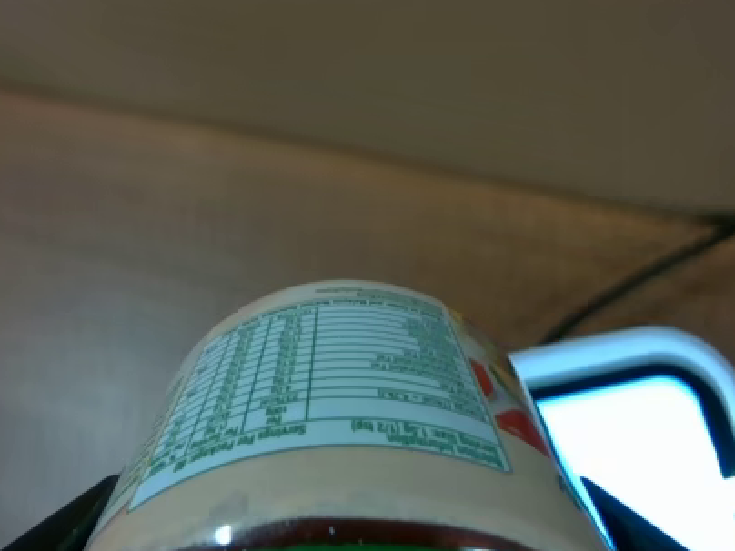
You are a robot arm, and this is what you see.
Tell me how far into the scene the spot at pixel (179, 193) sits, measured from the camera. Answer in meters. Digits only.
0.320

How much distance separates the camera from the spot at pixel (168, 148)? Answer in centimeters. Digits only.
33.8

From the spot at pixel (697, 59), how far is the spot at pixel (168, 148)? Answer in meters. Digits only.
0.263

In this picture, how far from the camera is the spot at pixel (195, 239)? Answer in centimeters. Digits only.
30.3

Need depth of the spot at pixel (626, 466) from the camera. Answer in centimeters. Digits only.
15.2

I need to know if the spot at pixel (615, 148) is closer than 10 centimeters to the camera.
no

